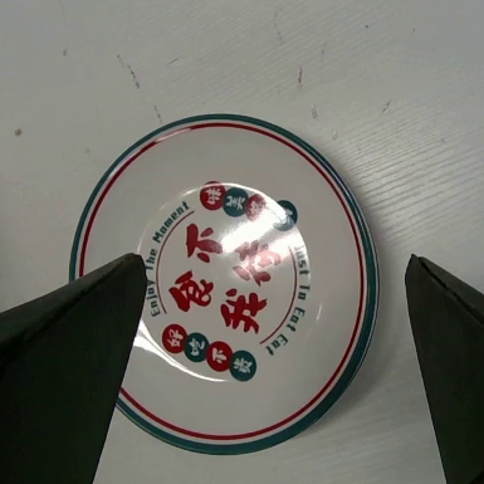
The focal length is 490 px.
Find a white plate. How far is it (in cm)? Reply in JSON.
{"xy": [249, 234], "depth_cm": 30.4}
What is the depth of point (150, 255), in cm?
32.4
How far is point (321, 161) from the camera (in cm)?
27.5
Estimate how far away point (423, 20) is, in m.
0.300
